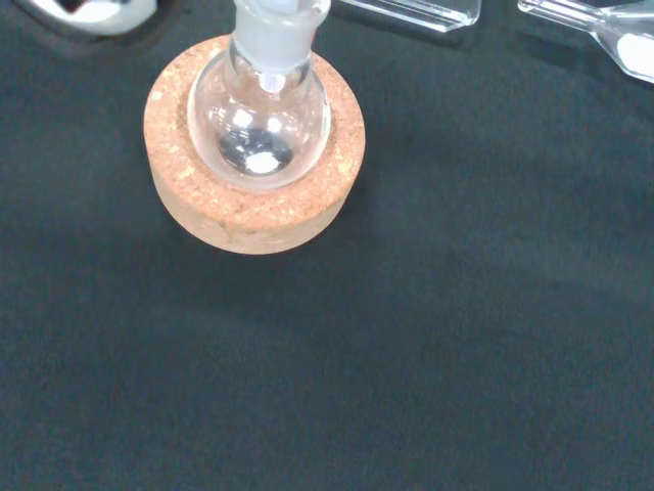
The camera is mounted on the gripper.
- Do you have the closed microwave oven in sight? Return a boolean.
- false
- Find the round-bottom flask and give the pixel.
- column 261, row 107
